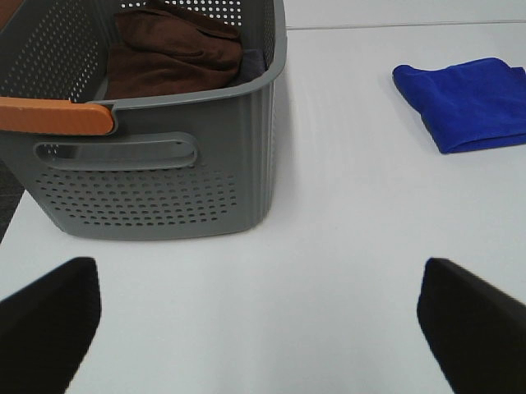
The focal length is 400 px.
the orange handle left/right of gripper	left
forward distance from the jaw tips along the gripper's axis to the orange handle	16.5 cm
